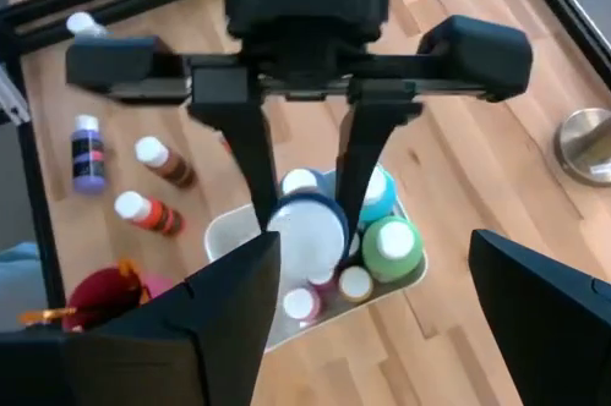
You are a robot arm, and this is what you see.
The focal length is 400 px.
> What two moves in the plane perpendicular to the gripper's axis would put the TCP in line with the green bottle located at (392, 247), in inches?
Right: 0.9 in, then down: 3.8 in.
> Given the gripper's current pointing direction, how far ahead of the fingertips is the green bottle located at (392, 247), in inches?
6.6 in.
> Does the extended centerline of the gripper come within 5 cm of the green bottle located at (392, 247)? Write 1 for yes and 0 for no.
0
